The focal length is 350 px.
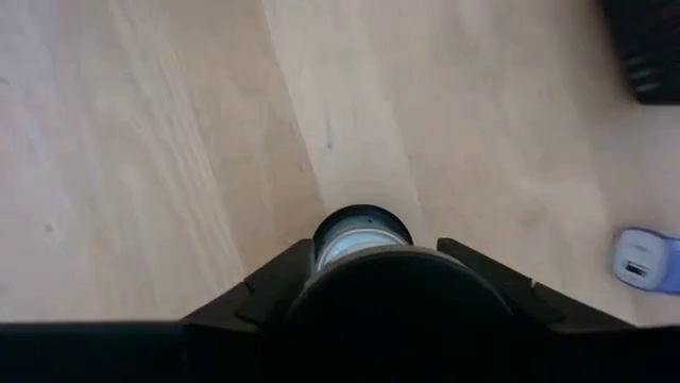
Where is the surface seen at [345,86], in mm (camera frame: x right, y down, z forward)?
(2, -53, 172)

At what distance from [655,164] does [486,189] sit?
3.67 inches

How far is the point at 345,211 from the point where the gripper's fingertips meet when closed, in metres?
0.064

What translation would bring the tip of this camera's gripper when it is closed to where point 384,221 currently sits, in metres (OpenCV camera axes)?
(0.011, -0.004, 0.064)

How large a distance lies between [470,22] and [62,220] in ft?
0.739

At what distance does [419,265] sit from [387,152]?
0.116m

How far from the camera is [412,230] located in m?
0.175

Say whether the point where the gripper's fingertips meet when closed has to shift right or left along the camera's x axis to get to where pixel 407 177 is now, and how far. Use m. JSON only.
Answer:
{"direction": "right", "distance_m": 0.023}

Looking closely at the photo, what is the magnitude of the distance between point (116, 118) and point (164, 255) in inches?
2.78

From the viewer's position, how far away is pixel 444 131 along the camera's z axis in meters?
0.175

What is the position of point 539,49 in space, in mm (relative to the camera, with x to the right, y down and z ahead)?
(102, -74, 176)

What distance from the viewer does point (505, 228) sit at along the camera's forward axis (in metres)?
0.178

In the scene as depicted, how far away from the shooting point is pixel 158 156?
0.168m

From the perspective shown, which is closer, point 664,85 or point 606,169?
point 664,85

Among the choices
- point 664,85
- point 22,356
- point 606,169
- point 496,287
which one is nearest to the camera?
point 22,356

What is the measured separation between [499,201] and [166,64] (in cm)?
18.0

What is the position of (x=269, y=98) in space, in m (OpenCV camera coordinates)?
(-0.036, -0.047, 0.170)

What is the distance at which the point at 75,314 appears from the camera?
0.550 feet

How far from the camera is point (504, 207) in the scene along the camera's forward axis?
0.178 m

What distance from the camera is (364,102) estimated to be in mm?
172

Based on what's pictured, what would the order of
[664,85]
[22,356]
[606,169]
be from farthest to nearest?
[606,169]
[664,85]
[22,356]

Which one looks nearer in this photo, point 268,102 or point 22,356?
point 22,356

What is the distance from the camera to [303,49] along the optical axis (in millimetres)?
170

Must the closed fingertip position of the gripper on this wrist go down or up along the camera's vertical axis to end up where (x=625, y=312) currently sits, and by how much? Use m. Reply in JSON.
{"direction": "down", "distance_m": 0.045}

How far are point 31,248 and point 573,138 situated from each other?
0.278 m

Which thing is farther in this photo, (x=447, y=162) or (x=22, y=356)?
(x=447, y=162)

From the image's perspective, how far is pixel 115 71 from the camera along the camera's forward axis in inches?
6.51
